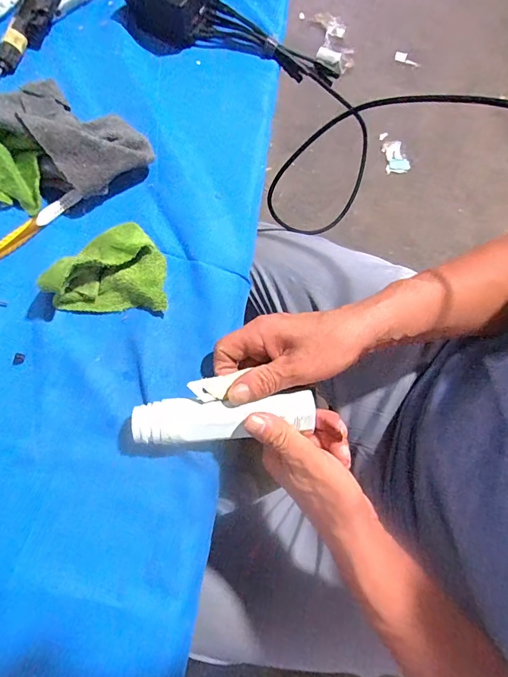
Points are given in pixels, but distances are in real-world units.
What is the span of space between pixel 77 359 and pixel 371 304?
0.25 metres

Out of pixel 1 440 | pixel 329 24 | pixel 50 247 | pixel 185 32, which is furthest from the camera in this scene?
pixel 329 24

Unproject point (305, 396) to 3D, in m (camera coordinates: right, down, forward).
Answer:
(0.041, 0.046, 0.321)

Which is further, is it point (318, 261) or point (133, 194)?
point (318, 261)

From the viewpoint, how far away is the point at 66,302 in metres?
0.35

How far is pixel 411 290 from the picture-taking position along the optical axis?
329 millimetres

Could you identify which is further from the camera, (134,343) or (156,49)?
(156,49)

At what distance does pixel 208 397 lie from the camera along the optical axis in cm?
31.0

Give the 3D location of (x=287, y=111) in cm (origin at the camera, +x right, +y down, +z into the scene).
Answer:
(9.2, -63.4, 106.5)

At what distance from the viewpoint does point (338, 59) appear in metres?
1.19

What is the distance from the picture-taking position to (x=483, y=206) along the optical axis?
1107mm

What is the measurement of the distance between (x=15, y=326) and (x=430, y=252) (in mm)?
1022

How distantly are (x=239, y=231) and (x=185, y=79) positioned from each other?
0.19m

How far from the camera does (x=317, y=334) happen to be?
0.30 metres

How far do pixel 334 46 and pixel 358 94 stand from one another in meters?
0.17

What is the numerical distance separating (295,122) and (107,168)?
3.010ft

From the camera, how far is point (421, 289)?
0.33 m

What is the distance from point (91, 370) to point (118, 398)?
0.04 meters

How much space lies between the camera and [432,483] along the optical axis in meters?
0.35

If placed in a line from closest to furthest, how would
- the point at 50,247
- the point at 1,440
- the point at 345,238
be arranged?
1. the point at 1,440
2. the point at 50,247
3. the point at 345,238

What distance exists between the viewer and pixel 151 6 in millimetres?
396

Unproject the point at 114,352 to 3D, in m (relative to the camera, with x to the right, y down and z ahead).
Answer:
(-0.122, 0.011, 0.343)

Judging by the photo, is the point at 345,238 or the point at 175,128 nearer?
the point at 175,128
